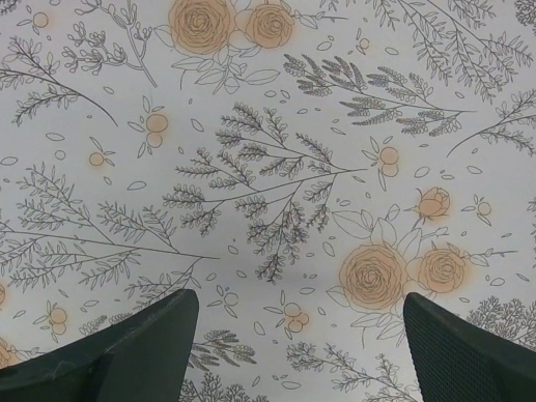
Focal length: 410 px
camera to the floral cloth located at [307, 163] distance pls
Estimated at 0.239 meters.
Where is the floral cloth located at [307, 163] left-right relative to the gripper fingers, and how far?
0.005 meters to the right or so.
